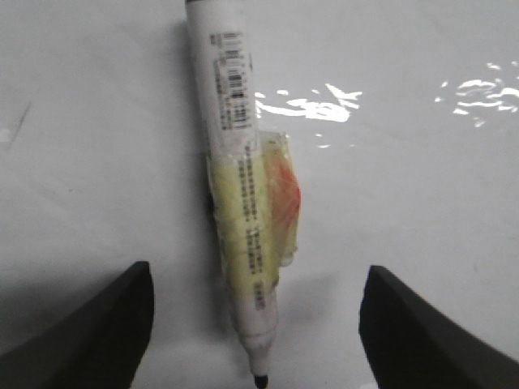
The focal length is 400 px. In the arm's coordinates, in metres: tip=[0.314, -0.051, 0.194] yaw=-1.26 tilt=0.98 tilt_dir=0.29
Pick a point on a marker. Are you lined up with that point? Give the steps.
Marker: pixel (251, 261)
Going straight down, the gripper lands at: (256, 301)
Error right in the image ~ -0.002 m
Error up in the image ~ 0.009 m
Image right, in the arm's axes = (cos(yaw), sin(yaw)) = (cos(-1.26), sin(-1.26)) = (0.306, -0.952)
Image up, in the arm's axes = (-sin(yaw), cos(yaw)) = (0.952, 0.306)
Move = error right * image right + error up * image up = -0.002 * (0.306, -0.952) + 0.009 * (0.952, 0.306) = (0.008, 0.005) m
Goal = tip + move = (0.314, -0.051) + (0.008, 0.005) = (0.322, -0.046) m
Distance to move = sqrt(0.008**2 + 0.005**2) = 0.009 m
Lined up (within 0.02 m)? 0.009 < 0.02, so yes
